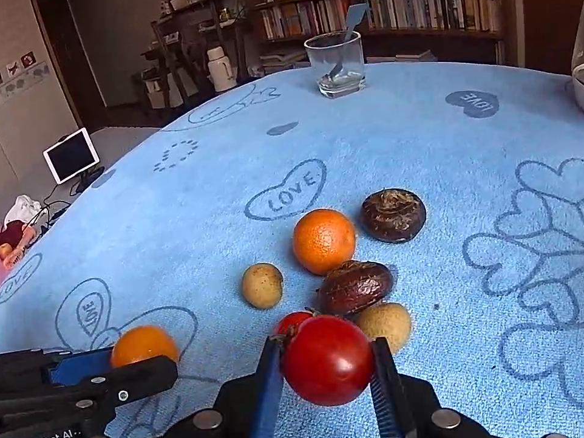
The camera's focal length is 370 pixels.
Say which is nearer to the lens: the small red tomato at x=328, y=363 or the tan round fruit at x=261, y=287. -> The small red tomato
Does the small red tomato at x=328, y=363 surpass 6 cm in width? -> No
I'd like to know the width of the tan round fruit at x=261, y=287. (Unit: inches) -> 0.9 in
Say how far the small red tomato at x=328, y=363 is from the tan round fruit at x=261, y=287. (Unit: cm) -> 11.0 cm
